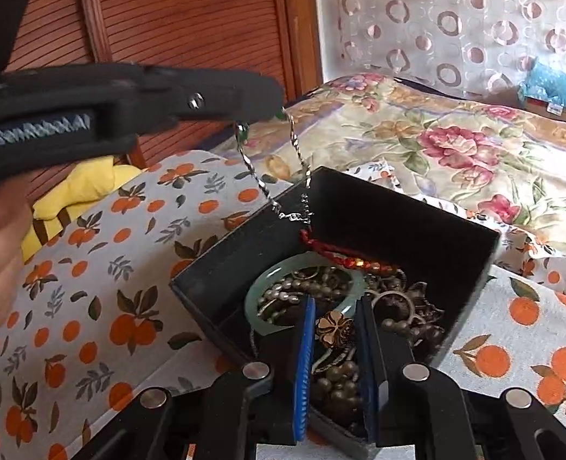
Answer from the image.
1. Need to know the nearer one: the surface at column 243, row 75 or the surface at column 516, row 318.
Going with the surface at column 243, row 75.
2. Need to know the nearer one: the surface at column 565, row 405 or the surface at column 365, row 30.
Going with the surface at column 565, row 405.
3. Need to know the nearer one: the surface at column 222, row 134 or the surface at column 385, row 340.
Going with the surface at column 385, row 340.
